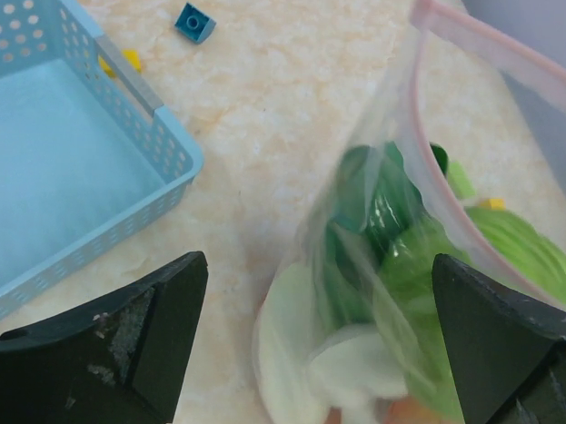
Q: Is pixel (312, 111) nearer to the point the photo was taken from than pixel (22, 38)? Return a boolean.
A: false
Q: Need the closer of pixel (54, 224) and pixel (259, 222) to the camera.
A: pixel (54, 224)
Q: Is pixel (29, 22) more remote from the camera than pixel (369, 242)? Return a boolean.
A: true
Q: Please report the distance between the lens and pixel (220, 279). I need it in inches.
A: 15.1 inches
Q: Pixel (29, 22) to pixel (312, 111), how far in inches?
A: 11.6 inches
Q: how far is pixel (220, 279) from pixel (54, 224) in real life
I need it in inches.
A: 5.9 inches
